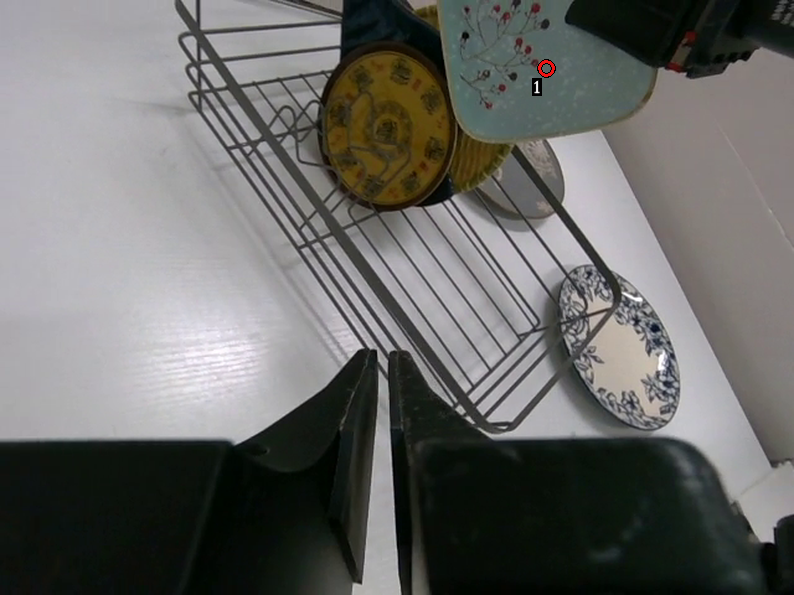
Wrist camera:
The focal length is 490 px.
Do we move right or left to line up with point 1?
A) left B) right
B

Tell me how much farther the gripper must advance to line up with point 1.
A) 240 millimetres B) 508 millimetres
A

